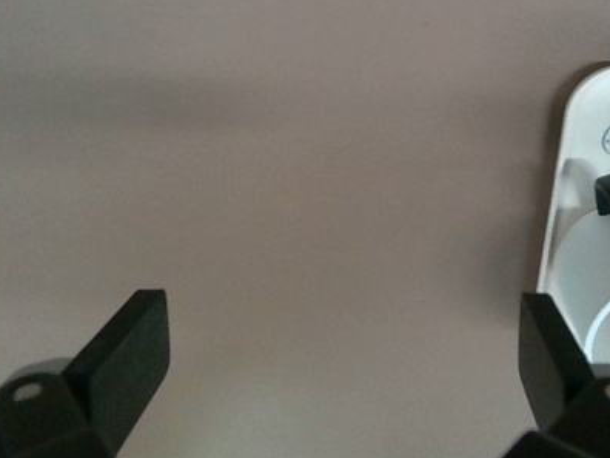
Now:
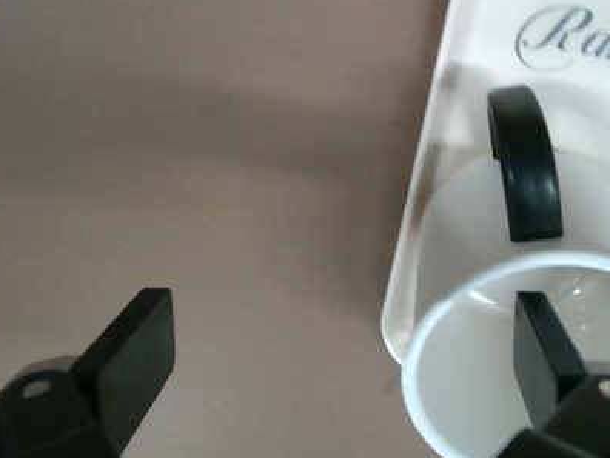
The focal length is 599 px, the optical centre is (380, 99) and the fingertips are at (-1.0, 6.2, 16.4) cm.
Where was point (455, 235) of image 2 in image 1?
[592, 268]
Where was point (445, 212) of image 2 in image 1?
[577, 253]
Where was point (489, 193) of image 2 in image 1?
[609, 241]
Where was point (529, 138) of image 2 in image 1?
out of view
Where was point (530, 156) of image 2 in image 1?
out of view
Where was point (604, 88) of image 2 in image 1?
out of view
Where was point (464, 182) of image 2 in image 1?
[582, 232]
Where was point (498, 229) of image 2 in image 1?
out of view
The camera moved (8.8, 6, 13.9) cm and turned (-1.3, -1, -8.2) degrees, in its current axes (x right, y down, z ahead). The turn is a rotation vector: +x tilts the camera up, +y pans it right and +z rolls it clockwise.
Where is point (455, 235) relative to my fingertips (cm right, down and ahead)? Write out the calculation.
Same point in image 1: (592, 268)
Lens distortion: small
With the camera's turn undone = (592, 268) rotated by (1.3, 1, 8.2) degrees = (577, 284)
Parallax in x = 577 − 455 = 122 px
Pixels from centre = 577 − 380 = 197 px
Depth = (focal length × move right − pixels from centre × move ahead) / parallax = (599 × 8.8 − 197 × 13.9) / 122 = (5271.2 − 2738.3) / 122 = 2532.9 / 122 = 20.8 cm
Right of the camera = (x − centre x) × depth / focal length = (455 − 380) × 20.8 / 599 = 2.6 cm
Down from the camera = (y − centre y) × depth / focal length = (235 − 99) × 20.8 / 599 = 4.7 cm
Offset = (right, down, depth) − fingertips = (2.6, 4.7, 20.8) − (-1.0, 6.2, 16.4) = (3.6, -1.5, 4.4) cm
Is that point where the fingertips would close? no
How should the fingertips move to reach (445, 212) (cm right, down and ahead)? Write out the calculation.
Same point in image 1: (577, 253)
Lens distortion: small
With the camera's turn undone = (577, 253) rotated by (1.3, 1, 8.2) degrees = (564, 267)
Parallax in x = 564 − 445 = 119 px
Pixels from centre = 564 − 380 = 184 px
Depth = (focal length × move right − pixels from centre × move ahead) / parallax = (599 × 8.8 − 184 × 13.9) / 119 = (5271.2 − 2557.6) / 119 = 2713.6 / 119 = 22.8 cm
Right of the camera = (x − centre x) × depth / focal length = (445 − 380) × 22.8 / 599 = 2.5 cm
Down from the camera = (y − centre y) × depth / focal length = (212 − 99) × 22.8 / 599 = 4.3 cm
Offset = (right, down, depth) − fingertips = (2.5, 4.3, 22.8) − (-1.0, 6.2, 16.4) = (3.5, -1.9, 6.4) cm
Is that point where the fingertips would close? no
